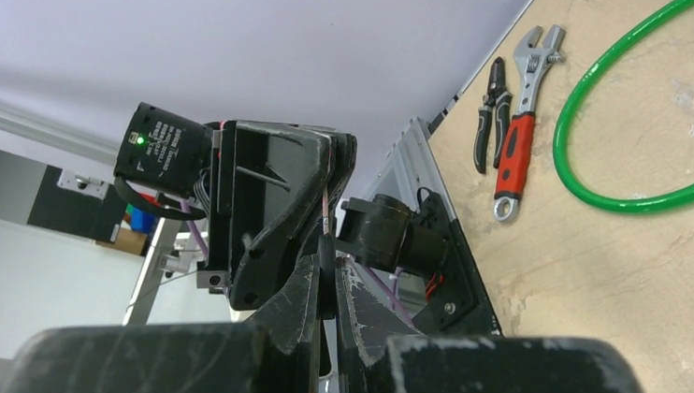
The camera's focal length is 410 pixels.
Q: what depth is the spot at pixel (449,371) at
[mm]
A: 31 mm.
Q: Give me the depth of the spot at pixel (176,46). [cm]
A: 62.7 cm.
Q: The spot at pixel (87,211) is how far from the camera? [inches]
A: 44.9 in.
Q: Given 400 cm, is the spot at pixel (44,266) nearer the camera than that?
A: Yes.
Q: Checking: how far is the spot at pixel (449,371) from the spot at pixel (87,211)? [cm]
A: 134.3 cm.
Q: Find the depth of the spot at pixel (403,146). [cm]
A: 75.8 cm.
